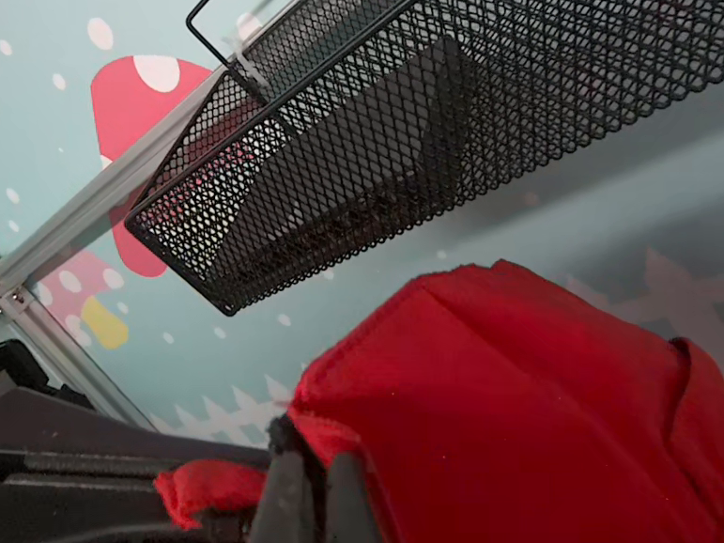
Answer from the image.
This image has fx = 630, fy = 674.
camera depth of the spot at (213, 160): 29 cm
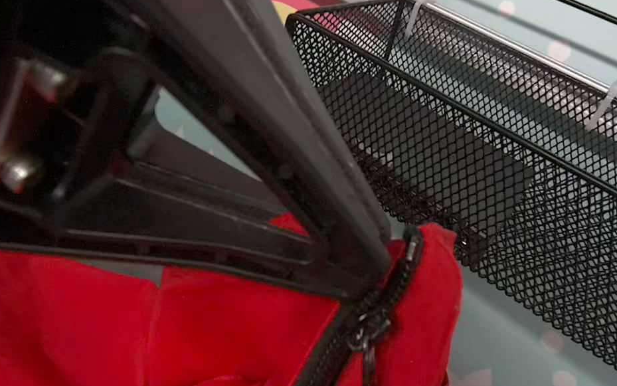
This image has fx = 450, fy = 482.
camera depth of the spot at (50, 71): 7 cm
